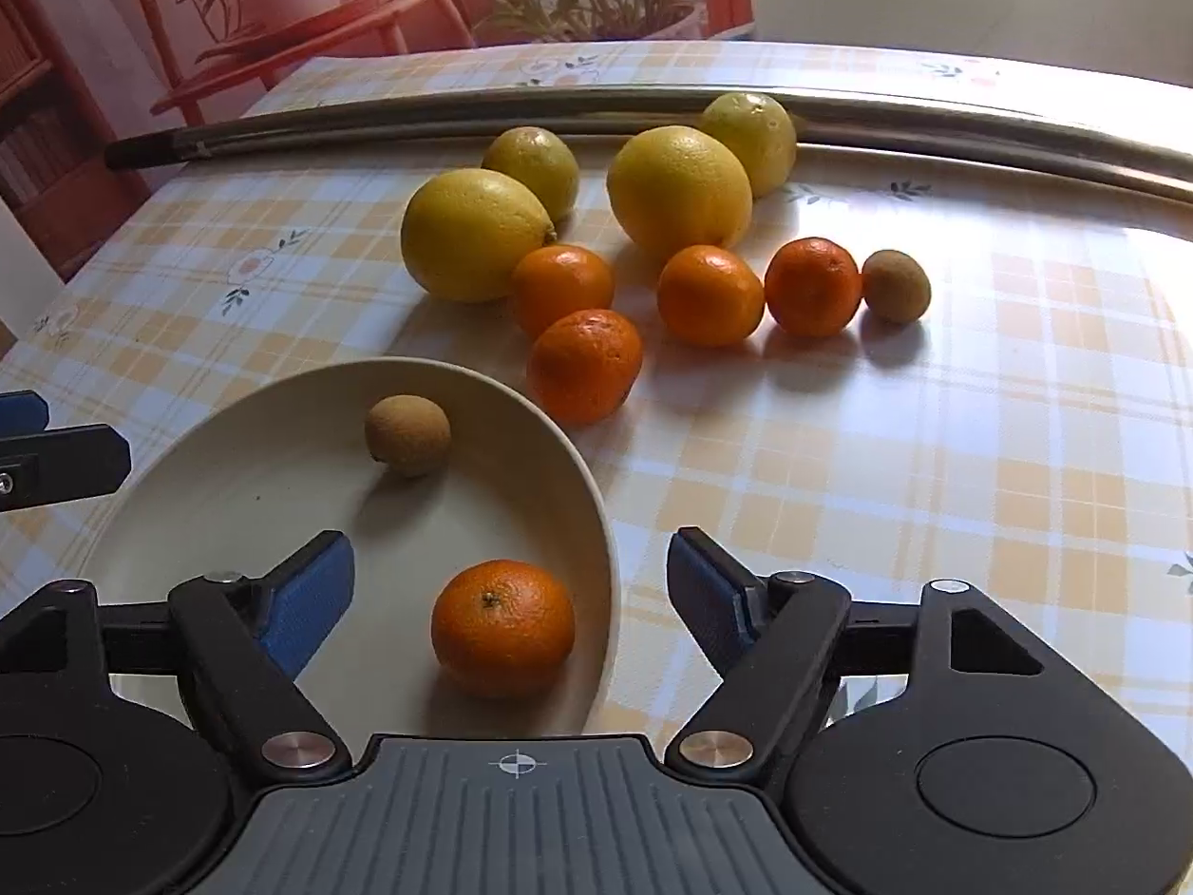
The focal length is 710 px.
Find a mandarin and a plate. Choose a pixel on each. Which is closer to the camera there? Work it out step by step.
Mandarin: at (501, 626), depth ≈ 17.0 cm
Plate: at (162, 472), depth ≈ 26.4 cm
Compare the depths: 17.0 < 26.4
Answer: mandarin
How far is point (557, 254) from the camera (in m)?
0.268
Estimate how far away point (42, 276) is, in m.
0.962
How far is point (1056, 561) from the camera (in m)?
0.164
